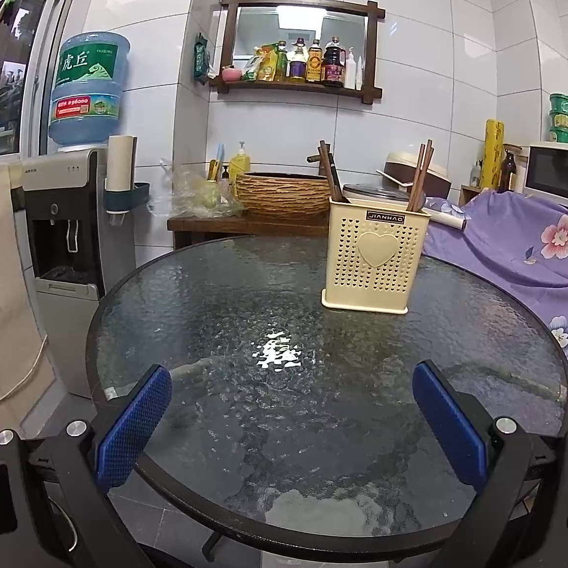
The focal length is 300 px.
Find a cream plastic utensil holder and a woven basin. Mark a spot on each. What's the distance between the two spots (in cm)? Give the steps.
Cream plastic utensil holder: at (376, 241), depth ≈ 39.5 cm
Woven basin: at (275, 195), depth ≈ 95.2 cm
Difference across the image ≈ 27.8 cm
Depth difference = 95.2 − 39.5 = 55.7 cm
Total distance = √(difference across the image² + depth difference²) = √(27.8² + 55.7²) = 62.3 cm
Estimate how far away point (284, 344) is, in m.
0.350
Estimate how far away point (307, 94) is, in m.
1.186
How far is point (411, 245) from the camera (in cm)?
39.2
